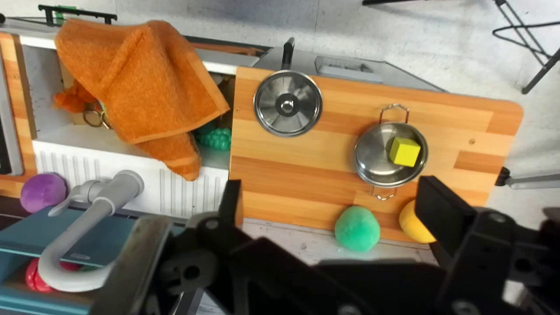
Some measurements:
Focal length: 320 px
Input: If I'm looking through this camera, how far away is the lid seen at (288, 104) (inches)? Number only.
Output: 19.3
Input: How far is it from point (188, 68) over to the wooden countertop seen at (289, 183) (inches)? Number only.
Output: 9.7
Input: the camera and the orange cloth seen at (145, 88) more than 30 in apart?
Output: nope
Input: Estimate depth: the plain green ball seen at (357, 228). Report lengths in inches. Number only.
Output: 21.0
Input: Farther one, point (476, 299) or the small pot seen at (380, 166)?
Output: small pot seen at (380, 166)
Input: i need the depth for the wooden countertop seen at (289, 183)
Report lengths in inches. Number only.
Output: 22.0
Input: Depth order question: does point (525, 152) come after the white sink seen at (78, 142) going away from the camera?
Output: yep
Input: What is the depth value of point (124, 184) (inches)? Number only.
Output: 19.7
